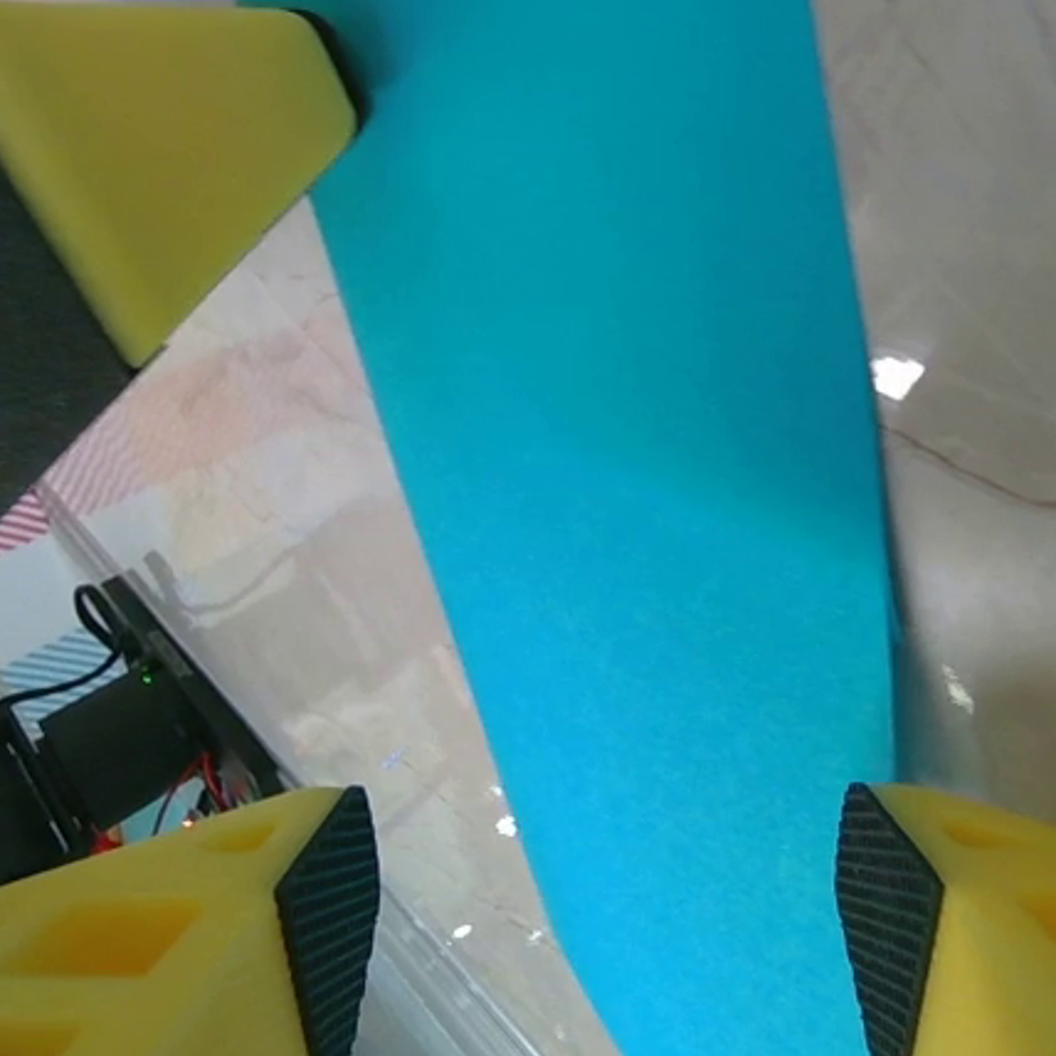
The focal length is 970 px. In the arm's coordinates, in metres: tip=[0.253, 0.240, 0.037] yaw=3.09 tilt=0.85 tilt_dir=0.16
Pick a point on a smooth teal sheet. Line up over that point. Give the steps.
Smooth teal sheet: pixel (583, 218)
Going straight down, the gripper lands at: (792, 682)
Error right in the picture ≈ -0.032 m
Error up in the picture ≈ 0.045 m
Picture right, in the arm's axes = (cos(yaw), sin(yaw)) = (cos(3.09), sin(3.09)) = (-0.999, 0.052)
Picture up, in the arm's axes = (-sin(yaw), cos(yaw)) = (-0.052, -0.999)
Move = error right * picture right + error up * picture up = -0.032 * (-0.999, 0.052) + 0.045 * (-0.052, -0.999) = (0.030, -0.047) m
Target = tip + move = (0.253, 0.240) + (0.030, -0.047) = (0.283, 0.193) m
Distance to move = sqrt(0.030^2 + (-0.047)^2) = 0.056 m
Lined up already (within 0.02 m)? 0.056 >= 0.02, so no
